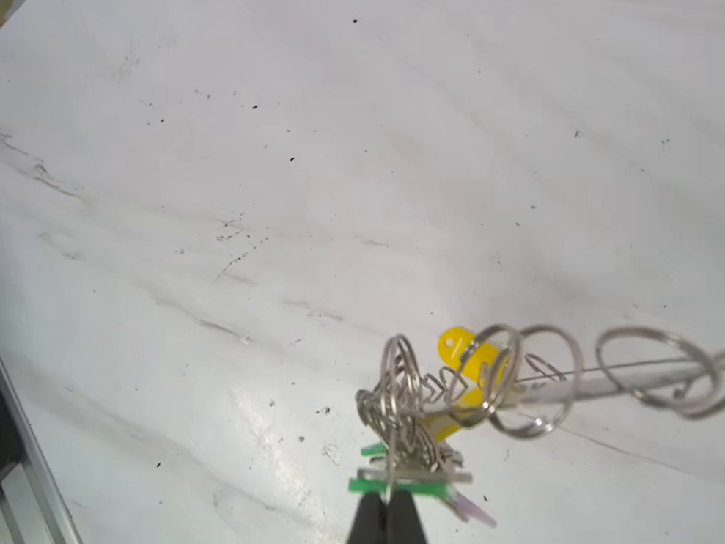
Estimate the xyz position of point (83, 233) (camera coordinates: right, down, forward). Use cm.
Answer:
(-22.8, -3.1, 41.4)

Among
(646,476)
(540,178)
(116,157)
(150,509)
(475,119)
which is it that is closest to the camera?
(646,476)

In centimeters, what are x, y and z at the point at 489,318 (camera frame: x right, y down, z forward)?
(7.8, 2.6, 30.1)

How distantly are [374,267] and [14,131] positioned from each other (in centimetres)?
37.7

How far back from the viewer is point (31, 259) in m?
0.43

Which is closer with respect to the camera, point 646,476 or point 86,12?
point 646,476

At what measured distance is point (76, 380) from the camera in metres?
0.39

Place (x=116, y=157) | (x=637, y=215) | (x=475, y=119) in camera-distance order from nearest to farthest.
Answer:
(x=637, y=215) → (x=475, y=119) → (x=116, y=157)

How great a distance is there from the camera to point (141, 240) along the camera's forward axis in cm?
39.5

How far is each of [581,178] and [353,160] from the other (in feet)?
0.50

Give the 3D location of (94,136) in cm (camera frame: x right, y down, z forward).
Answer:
(-23.2, -11.2, 43.3)

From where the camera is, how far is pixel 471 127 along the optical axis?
1.073 feet

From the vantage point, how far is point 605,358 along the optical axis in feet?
0.91

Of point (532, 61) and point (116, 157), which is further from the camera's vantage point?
point (116, 157)

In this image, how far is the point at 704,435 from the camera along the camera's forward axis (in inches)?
10.09

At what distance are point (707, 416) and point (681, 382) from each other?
0.02 meters

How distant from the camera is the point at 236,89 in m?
0.40

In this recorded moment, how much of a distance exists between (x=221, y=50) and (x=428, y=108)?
18.9cm

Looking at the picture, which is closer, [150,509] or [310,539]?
[310,539]

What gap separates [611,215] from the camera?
289 millimetres

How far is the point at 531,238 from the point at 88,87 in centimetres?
40.4

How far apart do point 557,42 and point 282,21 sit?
0.21 metres

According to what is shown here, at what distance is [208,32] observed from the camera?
1.362ft
